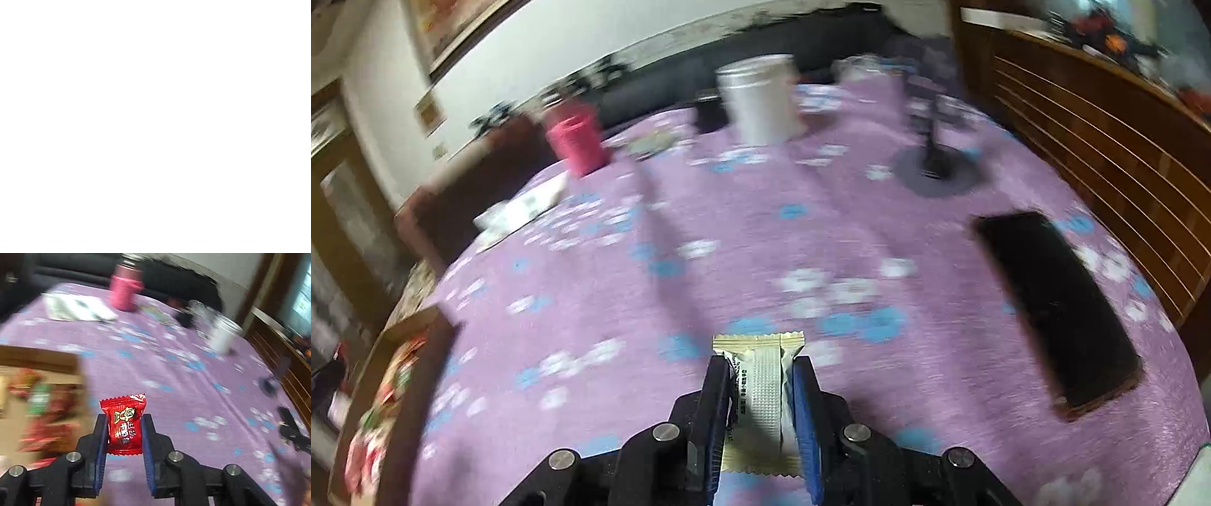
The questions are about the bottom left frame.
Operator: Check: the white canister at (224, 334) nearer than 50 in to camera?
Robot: yes
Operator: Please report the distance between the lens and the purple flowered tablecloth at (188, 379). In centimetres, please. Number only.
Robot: 42.5
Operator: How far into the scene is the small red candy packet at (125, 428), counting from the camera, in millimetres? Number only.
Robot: 115
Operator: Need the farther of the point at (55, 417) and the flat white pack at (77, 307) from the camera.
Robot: flat white pack at (77, 307)
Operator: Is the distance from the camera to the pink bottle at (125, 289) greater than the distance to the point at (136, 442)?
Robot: yes
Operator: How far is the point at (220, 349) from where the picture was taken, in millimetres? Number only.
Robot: 601
